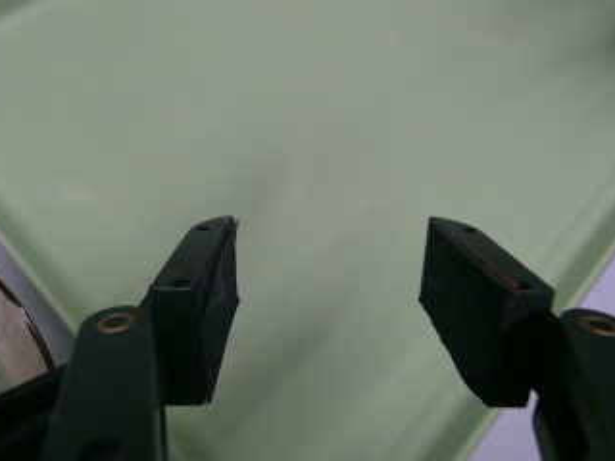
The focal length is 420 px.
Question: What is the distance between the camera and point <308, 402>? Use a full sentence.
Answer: Point <308, 402> appears at a camera distance of 14.2 cm.

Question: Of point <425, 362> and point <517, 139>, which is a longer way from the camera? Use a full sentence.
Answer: Depth comparison of point <425, 362> and point <517, 139>: the farther is point <517, 139>.

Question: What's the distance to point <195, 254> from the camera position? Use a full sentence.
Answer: Along the camera's viewing axis, point <195, 254> is 8.3 cm out.

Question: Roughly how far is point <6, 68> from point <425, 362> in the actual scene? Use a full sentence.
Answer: From point <6, 68> to point <425, 362> it is 21.0 cm.

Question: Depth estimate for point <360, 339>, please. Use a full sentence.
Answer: From the lens, point <360, 339> is about 15.3 cm away.

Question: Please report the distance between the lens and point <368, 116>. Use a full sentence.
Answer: The estimated depth of point <368, 116> from the camera is 19.0 cm.

